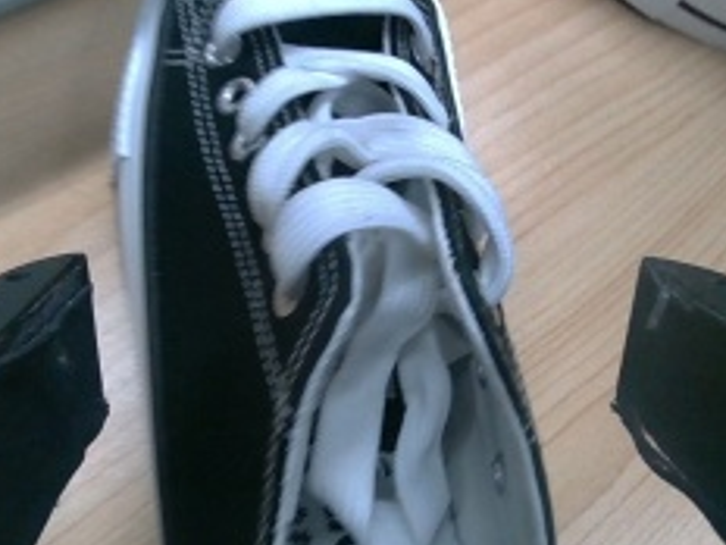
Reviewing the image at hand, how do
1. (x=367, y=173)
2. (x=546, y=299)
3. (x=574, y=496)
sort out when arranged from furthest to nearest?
(x=546, y=299)
(x=574, y=496)
(x=367, y=173)

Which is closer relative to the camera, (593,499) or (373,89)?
(373,89)

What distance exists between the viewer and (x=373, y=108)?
142 millimetres

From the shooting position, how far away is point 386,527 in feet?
0.384

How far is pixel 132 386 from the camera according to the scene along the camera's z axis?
165 millimetres

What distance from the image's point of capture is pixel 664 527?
18.2 centimetres

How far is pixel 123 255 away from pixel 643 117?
178 mm

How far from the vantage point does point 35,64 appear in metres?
0.195

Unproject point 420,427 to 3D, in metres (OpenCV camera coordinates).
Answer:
(0.010, 0.027, 0.119)

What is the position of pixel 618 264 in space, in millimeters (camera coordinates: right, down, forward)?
(77, -2, 213)

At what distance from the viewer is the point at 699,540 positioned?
0.183 meters

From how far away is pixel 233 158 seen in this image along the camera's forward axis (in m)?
0.140

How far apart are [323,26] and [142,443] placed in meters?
0.107

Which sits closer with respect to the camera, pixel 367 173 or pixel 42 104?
pixel 367 173

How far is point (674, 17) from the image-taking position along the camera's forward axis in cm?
25.4

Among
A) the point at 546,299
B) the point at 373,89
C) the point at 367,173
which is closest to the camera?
the point at 367,173

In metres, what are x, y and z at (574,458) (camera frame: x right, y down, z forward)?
(0.056, 0.050, 0.184)

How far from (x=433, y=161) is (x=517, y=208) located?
10.7 centimetres

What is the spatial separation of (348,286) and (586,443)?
0.110 m

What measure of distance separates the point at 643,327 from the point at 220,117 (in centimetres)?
9.7

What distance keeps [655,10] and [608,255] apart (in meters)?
0.101

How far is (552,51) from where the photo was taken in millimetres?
244

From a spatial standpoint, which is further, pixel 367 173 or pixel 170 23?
pixel 170 23
